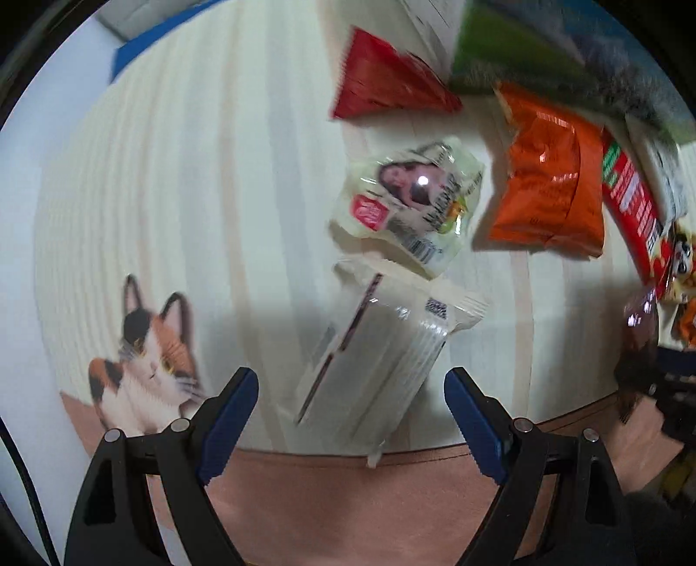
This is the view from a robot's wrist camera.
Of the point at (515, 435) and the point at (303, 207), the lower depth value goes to the point at (515, 435).
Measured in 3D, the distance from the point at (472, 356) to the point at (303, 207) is 14.6 cm.
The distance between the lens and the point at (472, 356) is 15.9 cm.
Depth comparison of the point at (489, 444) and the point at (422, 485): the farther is the point at (422, 485).
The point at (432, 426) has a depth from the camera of 16.7 cm.
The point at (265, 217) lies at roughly 17.2 cm from the camera.
